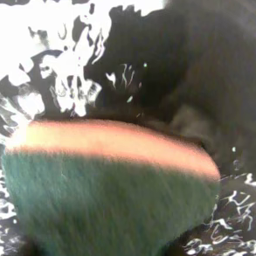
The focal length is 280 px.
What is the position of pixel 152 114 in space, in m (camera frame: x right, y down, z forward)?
(0.008, -0.004, 0.093)

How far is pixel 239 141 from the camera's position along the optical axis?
9.5 cm

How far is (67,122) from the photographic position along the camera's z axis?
88 mm

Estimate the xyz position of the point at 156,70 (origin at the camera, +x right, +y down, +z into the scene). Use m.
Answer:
(0.009, -0.018, 0.090)

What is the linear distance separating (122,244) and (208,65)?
5.9cm

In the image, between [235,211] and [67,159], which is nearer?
[67,159]

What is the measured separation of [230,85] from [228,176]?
30 millimetres

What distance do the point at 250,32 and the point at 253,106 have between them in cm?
2.2

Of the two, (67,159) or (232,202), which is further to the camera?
(232,202)

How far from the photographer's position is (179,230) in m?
0.082

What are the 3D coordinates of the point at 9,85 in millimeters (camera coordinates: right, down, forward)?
(-39, -14, 90)

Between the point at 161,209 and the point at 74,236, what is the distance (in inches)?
1.01

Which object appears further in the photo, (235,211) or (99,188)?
(235,211)

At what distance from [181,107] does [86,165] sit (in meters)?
0.037

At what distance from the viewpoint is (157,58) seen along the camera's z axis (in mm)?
90

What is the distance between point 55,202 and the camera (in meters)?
0.077

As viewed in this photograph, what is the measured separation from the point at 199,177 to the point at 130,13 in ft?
0.172

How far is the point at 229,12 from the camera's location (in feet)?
0.288

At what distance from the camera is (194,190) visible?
8.1cm

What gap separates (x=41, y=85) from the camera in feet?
0.296

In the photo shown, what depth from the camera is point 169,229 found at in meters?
0.081
